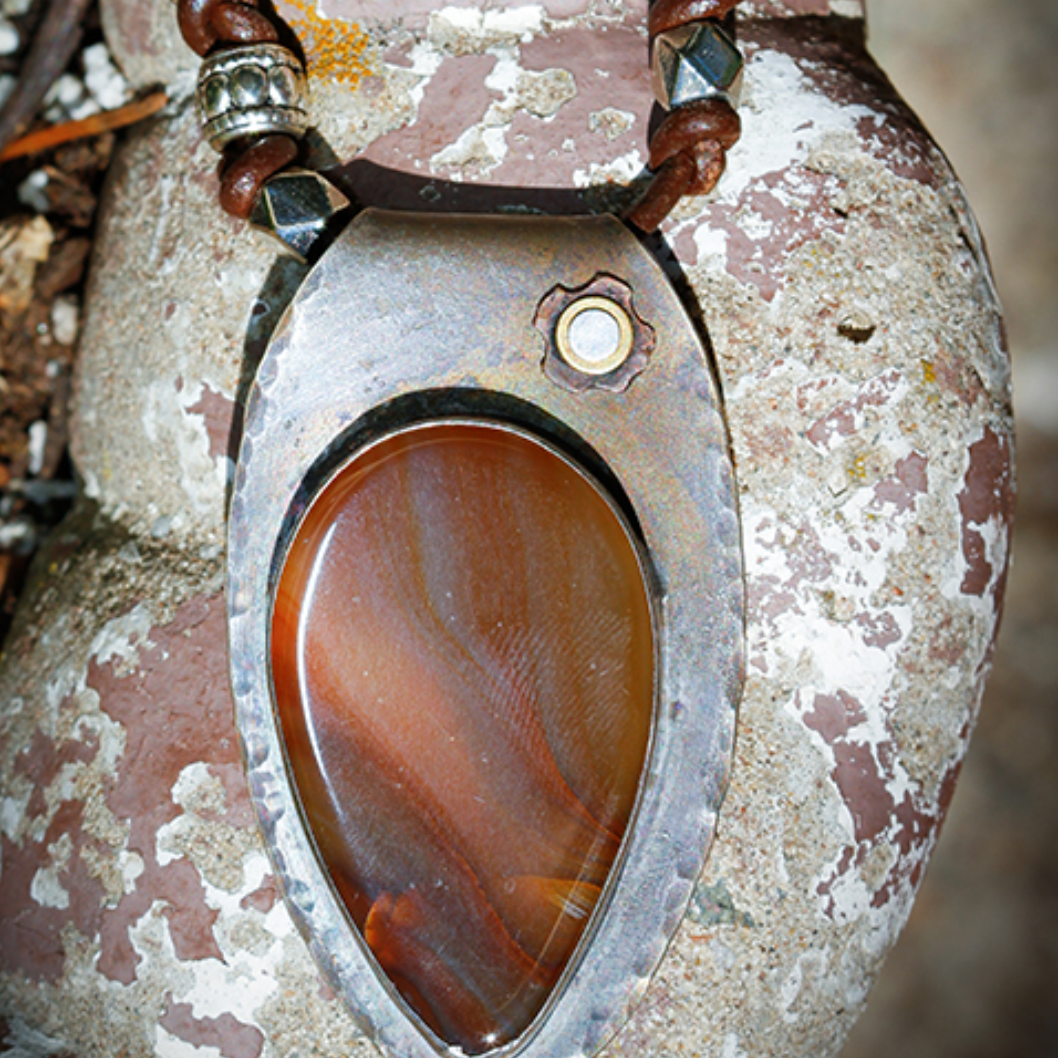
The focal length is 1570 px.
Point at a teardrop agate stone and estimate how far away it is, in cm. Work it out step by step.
Position in the image: (463, 711)
Opposite edges: (454, 423), (476, 1052)
Size in the image = sqrt((476 - 454)**2 + (1052 - 423)**2) = 629 px
Physical size ~ 3.7 cm
Depth = focal length * physical size / size in the image = 1570 * 3.7 / 629 = 9.2 cm
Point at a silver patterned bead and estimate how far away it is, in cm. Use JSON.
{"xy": [251, 94], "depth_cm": 9.9}
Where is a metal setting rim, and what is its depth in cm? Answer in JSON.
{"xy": [662, 505], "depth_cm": 9.4}
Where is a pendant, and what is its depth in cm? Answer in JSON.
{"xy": [483, 636], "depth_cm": 9.3}
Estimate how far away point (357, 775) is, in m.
0.094
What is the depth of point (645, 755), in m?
0.093
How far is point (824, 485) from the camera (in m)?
0.098
